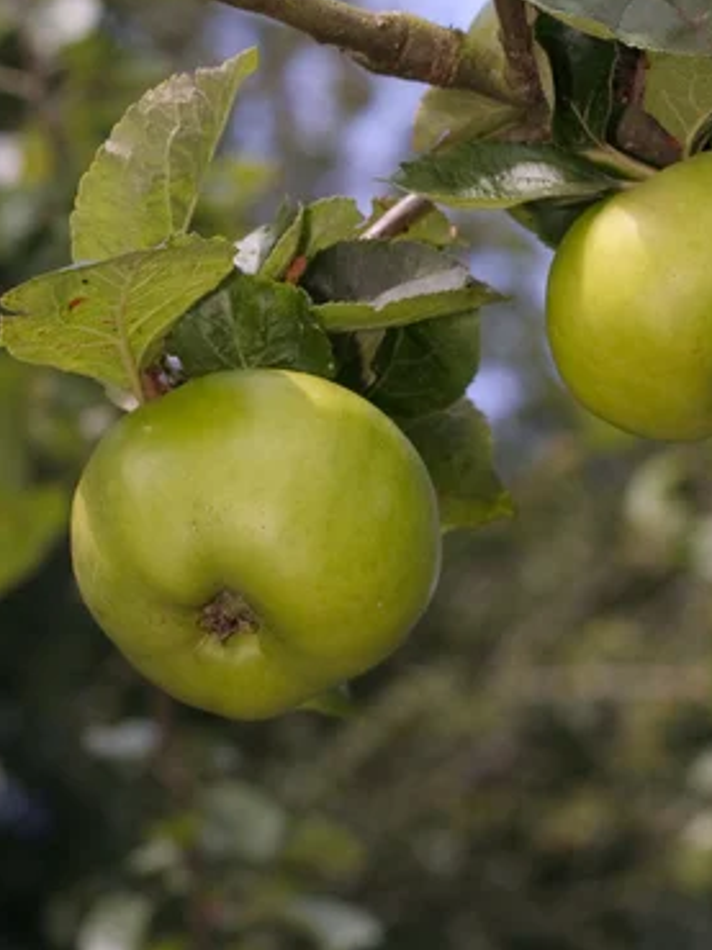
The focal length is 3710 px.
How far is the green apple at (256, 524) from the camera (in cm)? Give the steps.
Edge pixels: (71, 544), (441, 544)
True size ≈ 8.0 cm
Size in the image = 441 - 71 = 370 px
Depth = focal length * true size / size in the image = 3710 * 8.0 / 370 = 80.2 cm
